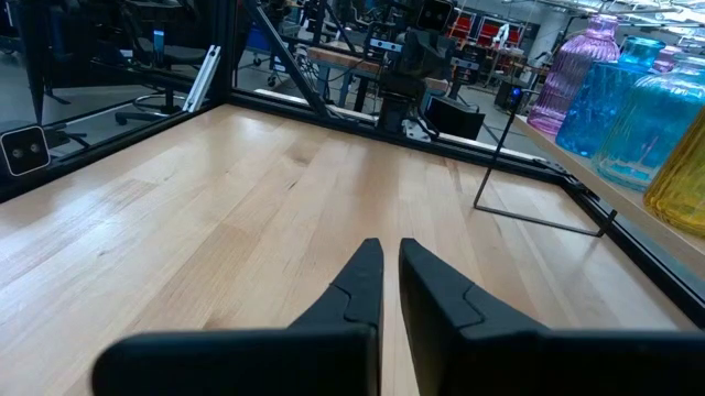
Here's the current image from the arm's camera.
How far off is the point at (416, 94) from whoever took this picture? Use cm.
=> Depth: 69.1 centimeters.
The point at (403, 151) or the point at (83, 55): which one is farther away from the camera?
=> The point at (83, 55) is more distant.
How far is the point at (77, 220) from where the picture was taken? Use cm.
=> I'd say 33.1 centimeters.
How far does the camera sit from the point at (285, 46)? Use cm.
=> Maybe 69.7 centimeters.
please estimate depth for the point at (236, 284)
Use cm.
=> I'd estimate 30.1 centimeters.
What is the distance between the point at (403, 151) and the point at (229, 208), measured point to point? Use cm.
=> roughly 40.6 centimeters
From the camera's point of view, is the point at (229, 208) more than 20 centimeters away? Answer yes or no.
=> yes
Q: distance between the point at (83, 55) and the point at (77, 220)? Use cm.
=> About 70.6 centimeters, straight-line.
